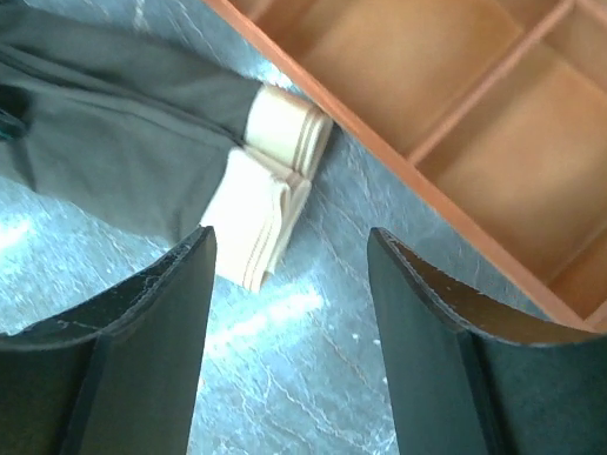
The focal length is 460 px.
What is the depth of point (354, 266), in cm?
22.6
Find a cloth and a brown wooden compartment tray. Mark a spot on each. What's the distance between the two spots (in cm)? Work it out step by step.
Cloth: at (137, 138), depth ≈ 22.6 cm
Brown wooden compartment tray: at (484, 32), depth ≈ 20.6 cm
Difference in the image plane ≈ 16.9 cm
Depth difference = 22.6 − 20.6 = 2.0 cm
Distance = √(difference in the image plane² + depth difference²) = √(16.9² + 2.0²) = 17.0 cm
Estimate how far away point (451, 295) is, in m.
0.089
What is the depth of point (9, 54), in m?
0.228
